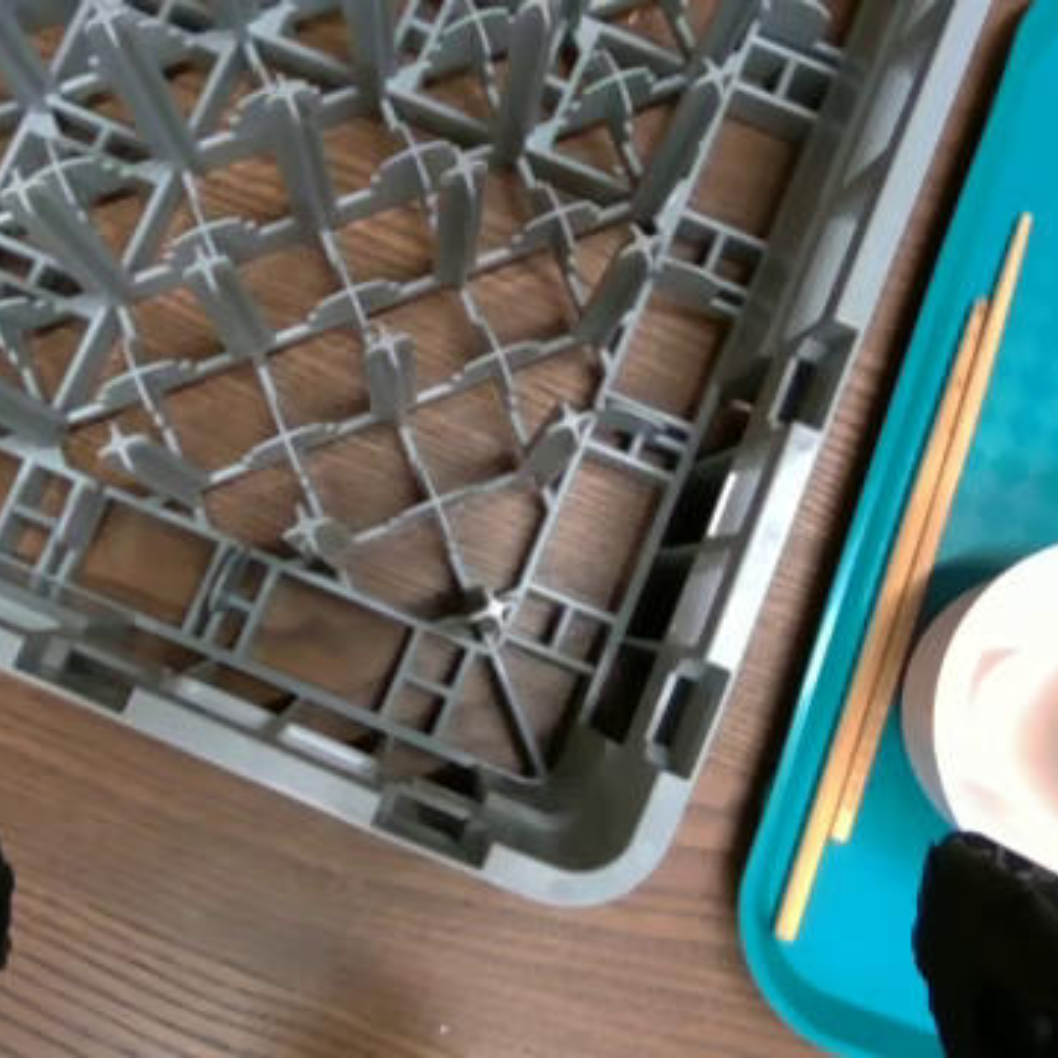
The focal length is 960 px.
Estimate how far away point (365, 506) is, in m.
0.334
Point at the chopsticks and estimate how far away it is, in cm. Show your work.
Pixel: (909, 589)
Opposite edges: (793, 938), (1021, 218)
Span in pixels = √((1021 − 793)² + (938 − 218)²) = 755 px
Real span ≈ 27.5 cm
Distance from the camera = focal length × real span / span in pixels = 960 × 27.5 / 755 = 35.0 cm
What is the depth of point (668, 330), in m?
0.343
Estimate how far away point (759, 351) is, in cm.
30.5
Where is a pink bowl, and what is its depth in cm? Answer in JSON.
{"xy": [1047, 601], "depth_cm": 30.1}
